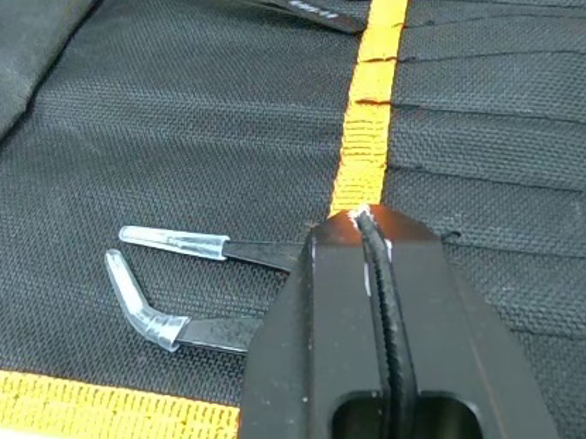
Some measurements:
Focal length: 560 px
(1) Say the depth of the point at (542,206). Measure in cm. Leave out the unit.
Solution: 10.6
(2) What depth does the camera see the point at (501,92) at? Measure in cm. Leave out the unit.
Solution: 12.0
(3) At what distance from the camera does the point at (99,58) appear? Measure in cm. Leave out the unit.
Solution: 14.6
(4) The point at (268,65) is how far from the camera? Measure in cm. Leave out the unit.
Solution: 13.8
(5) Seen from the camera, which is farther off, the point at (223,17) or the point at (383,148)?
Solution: point at (223,17)
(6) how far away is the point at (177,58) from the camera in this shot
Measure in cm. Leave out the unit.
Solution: 14.3
